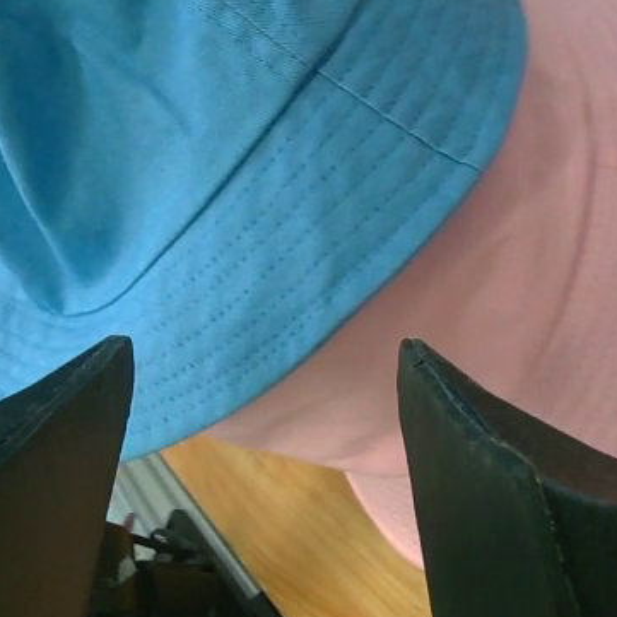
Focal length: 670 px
Q: Horizontally, is the blue hat located at (200, 93) to the left or right of the gripper in the frame?
A: left
Q: The blue hat located at (200, 93) is the target. Which way does the pink hat located at (602, 281) have to move in the image to reach it, right or left?
A: left
Q: If you start at the pink hat located at (602, 281) and move toward the blue hat located at (200, 93) in the picture, do you go down or up?
A: up
Q: After a forward step of 3 centimeters, would the gripper's fingertips sit short of the blue hat located at (200, 93)? True or false?
A: true
Q: Assess: does a 6 centimeters forward motion of the gripper leave the fingertips short of the pink hat located at (602, 281)? True or false?
A: false
